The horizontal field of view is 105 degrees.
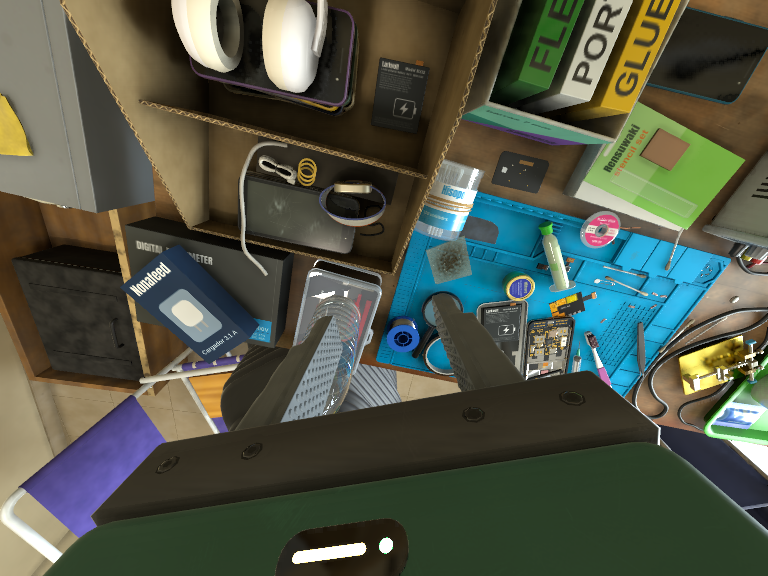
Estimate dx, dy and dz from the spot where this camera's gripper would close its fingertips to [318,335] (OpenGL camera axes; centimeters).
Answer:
(-3.6, -0.3, 2.9)

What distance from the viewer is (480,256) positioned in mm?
420

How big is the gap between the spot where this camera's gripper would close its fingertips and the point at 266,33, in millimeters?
219

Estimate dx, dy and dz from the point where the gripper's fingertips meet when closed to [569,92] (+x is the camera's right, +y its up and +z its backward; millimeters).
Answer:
(144, 175, -46)

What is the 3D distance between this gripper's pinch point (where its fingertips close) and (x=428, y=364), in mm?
330

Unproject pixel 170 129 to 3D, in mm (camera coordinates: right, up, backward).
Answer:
(-212, 157, -292)

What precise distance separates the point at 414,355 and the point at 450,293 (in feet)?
0.40

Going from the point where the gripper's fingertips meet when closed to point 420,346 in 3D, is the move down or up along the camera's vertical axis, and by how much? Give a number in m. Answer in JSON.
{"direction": "down", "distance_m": 0.072}

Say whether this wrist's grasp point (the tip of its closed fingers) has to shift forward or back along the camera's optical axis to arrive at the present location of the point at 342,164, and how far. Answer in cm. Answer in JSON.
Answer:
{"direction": "forward", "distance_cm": 16.0}

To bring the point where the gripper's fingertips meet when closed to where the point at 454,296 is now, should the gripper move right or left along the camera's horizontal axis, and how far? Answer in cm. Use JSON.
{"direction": "right", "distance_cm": 10.3}

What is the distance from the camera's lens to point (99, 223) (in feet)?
3.77

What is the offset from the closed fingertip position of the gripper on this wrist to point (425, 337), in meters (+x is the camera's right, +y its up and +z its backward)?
(0.064, -0.057, -0.282)

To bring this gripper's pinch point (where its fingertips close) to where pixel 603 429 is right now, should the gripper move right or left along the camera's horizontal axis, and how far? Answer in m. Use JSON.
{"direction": "right", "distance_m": 0.038}

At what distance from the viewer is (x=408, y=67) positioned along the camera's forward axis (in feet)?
1.06

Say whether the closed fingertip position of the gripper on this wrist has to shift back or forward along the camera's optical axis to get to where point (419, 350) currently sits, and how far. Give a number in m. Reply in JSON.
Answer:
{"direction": "forward", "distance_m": 0.292}

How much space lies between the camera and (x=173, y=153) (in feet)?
1.00

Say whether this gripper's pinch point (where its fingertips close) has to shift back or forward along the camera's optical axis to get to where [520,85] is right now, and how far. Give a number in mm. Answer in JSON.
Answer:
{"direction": "forward", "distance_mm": 54}

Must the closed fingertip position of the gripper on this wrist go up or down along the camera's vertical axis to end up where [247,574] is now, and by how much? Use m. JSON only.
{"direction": "down", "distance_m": 0.019}
